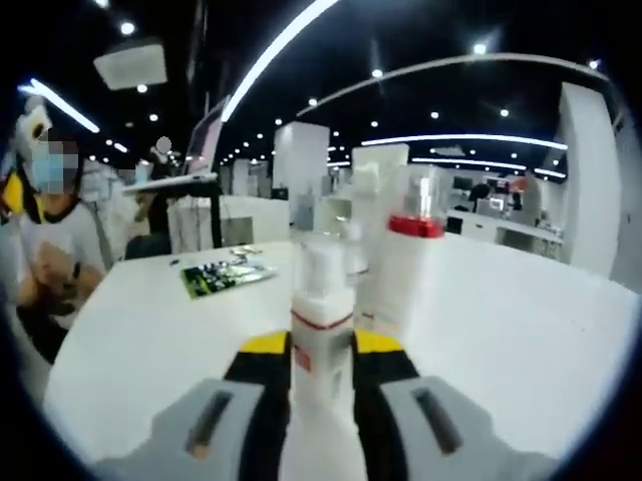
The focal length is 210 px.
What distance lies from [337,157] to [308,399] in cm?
585.8

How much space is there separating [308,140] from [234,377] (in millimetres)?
4901

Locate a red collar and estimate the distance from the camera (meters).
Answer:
(415, 227), 0.126 meters

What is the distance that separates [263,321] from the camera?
0.219m

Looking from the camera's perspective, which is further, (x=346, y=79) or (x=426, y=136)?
(x=426, y=136)

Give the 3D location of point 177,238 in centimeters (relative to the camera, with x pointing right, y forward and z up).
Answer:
(-122.3, 147.6, 0.2)

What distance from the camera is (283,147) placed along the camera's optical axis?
14.387ft

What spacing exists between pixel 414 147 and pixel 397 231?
251.45 inches

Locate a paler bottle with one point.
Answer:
[351, 257]

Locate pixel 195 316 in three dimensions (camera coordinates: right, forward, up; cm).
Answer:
(-15.1, 20.6, -9.2)

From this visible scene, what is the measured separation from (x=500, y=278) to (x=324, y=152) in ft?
15.795

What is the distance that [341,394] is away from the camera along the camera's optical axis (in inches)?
4.94

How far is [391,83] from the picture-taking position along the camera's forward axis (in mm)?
2586

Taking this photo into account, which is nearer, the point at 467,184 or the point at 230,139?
the point at 467,184

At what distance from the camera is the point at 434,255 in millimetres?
126

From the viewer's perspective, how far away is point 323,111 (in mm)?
4036

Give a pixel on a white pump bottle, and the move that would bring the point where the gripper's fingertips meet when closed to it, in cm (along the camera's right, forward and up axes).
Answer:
(321, 320), offset (-1.1, -3.5, 1.8)

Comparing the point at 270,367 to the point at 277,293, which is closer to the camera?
the point at 270,367

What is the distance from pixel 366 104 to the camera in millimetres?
3516

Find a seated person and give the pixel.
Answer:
[50,241]

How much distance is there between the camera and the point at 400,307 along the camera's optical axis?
0.129 metres

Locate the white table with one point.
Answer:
[522, 330]
